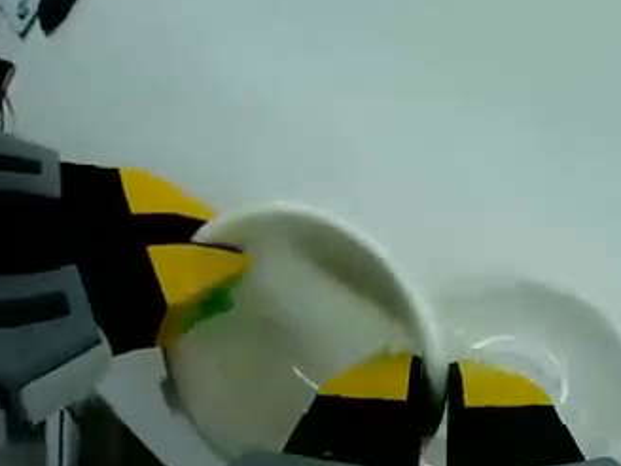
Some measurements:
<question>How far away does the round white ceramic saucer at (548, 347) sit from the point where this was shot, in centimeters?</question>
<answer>18.5</answer>
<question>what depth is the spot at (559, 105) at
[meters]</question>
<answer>0.196</answer>
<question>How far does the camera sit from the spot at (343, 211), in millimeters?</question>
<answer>232</answer>
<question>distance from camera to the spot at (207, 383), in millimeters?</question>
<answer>138</answer>
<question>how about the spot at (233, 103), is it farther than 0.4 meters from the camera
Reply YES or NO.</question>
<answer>NO</answer>
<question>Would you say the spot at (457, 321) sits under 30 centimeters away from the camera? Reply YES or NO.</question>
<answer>YES</answer>
